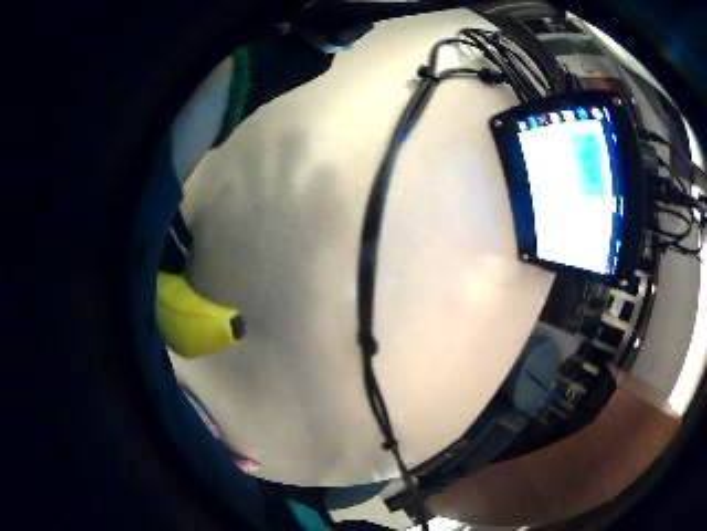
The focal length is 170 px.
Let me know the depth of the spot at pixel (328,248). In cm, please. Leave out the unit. 8.0
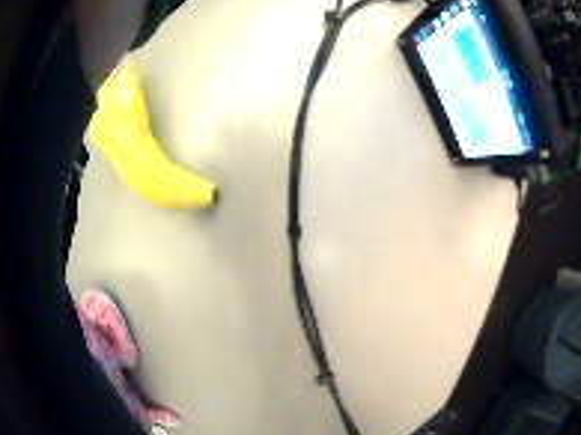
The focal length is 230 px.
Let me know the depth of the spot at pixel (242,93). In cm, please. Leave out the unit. 16.2
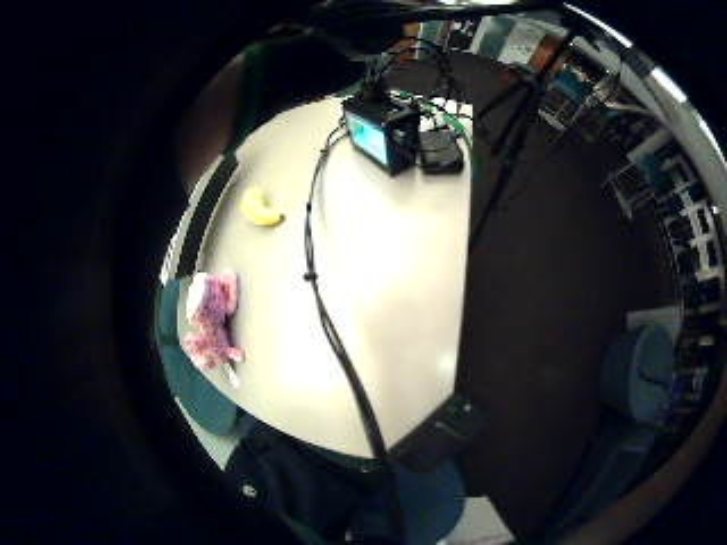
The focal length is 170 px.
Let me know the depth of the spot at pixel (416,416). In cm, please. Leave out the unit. 19.0
